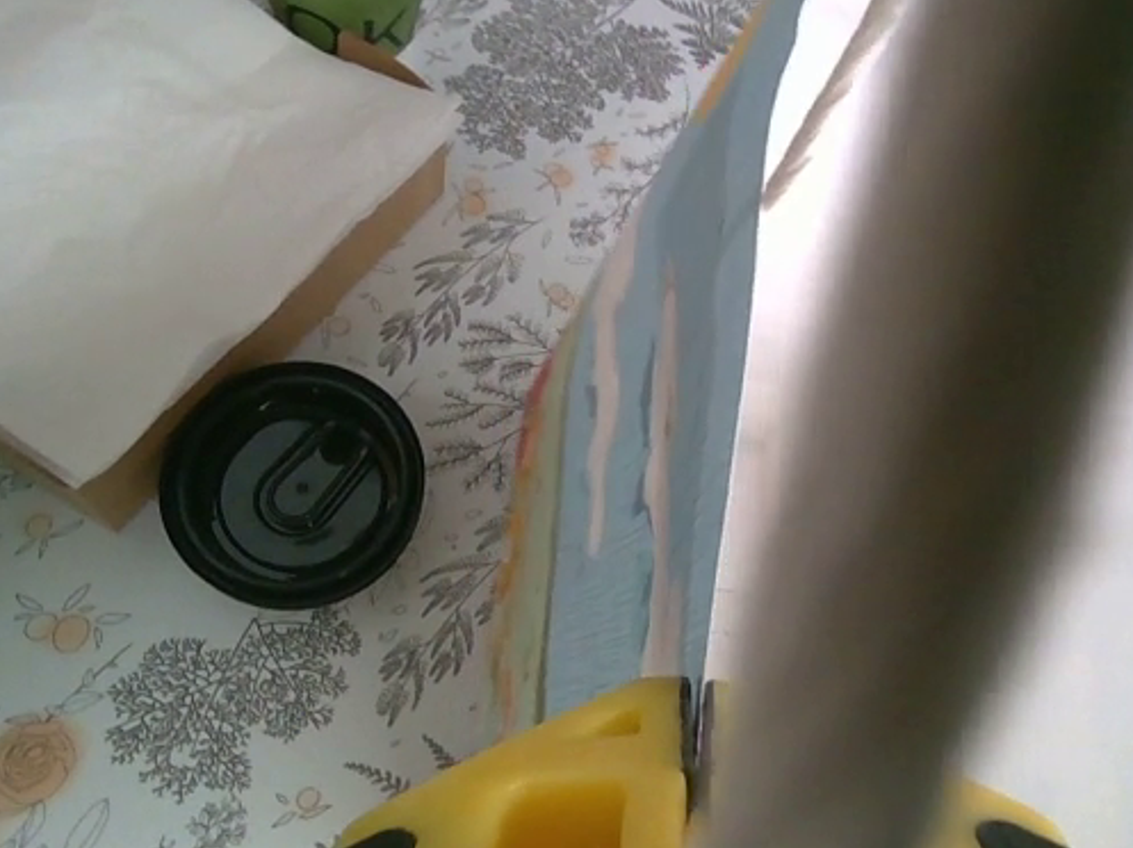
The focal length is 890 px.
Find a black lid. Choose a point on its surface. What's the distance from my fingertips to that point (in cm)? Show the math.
Where the fingertips would meet: at (695, 727), depth ≈ 9.4 cm
Black lid: at (292, 486), depth ≈ 33.0 cm
Ahead = object depth - fingertip depth = 33.0 - 9.4 = 23.6 cm
Right of the fingertips ≈ -14.6 cm
Down from the fingertips ≈ -0.3 cm
Distance = sqrt(ahead^2 + right^2 + down^2) = sqrt(23.6^2 + (-14.6)^2 + (-0.3)^2) = 27.8 cm
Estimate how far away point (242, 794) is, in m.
0.308
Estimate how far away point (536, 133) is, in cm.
45.5
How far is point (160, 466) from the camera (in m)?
0.319
